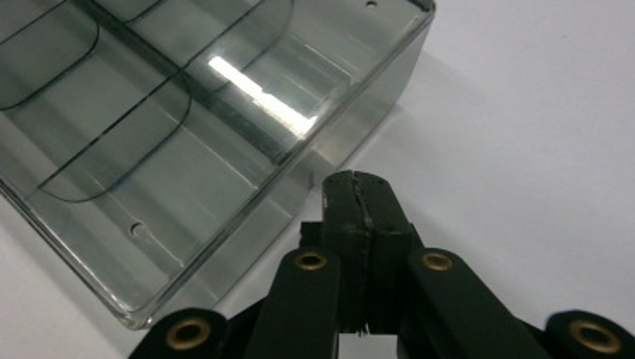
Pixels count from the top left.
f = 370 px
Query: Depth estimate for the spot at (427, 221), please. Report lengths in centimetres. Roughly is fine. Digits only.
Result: 14
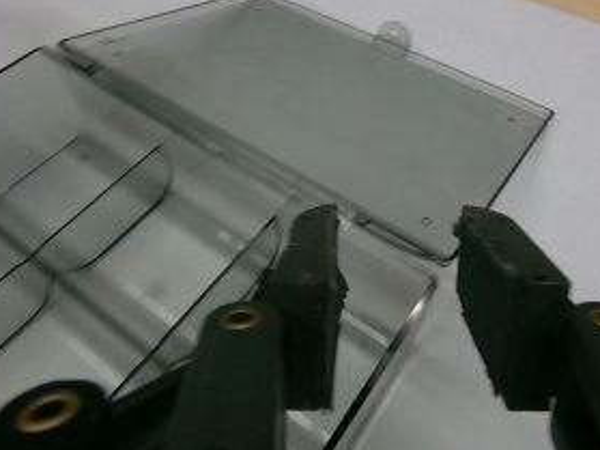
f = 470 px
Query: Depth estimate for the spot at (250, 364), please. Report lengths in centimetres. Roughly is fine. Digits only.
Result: 6
